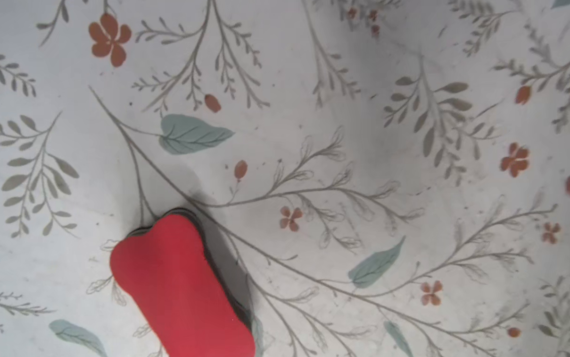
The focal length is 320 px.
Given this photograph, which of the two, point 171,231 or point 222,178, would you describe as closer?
point 171,231

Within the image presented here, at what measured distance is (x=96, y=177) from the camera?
133 millimetres

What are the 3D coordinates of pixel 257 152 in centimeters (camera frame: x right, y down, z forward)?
(-1.4, -1.1, 14.9)

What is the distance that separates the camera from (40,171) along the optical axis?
0.128 m

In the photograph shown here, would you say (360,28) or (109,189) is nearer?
(109,189)

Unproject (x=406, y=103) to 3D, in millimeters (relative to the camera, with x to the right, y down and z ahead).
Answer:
(58, -33, 166)

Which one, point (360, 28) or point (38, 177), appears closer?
point (38, 177)

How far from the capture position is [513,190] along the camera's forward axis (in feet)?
0.596

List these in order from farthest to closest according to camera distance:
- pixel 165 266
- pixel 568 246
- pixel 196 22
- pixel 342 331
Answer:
1. pixel 568 246
2. pixel 342 331
3. pixel 196 22
4. pixel 165 266

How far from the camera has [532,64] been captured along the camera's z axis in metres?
0.181

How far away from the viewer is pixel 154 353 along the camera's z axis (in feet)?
0.461

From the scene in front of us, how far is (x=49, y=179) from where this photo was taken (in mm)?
129

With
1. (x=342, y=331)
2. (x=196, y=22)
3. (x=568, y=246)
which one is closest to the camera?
(x=196, y=22)

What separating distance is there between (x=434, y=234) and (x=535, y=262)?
65mm

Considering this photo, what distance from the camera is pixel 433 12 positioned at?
0.168 m

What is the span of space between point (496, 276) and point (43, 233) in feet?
0.751

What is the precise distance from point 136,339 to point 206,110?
106 mm

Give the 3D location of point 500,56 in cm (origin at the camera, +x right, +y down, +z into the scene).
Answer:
(10.7, -5.7, 17.7)

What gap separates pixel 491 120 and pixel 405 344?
0.386ft

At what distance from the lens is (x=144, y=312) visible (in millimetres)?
121

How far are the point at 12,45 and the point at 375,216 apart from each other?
176mm

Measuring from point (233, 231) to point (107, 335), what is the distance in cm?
7.4

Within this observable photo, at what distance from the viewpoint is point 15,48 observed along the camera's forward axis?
0.125 meters
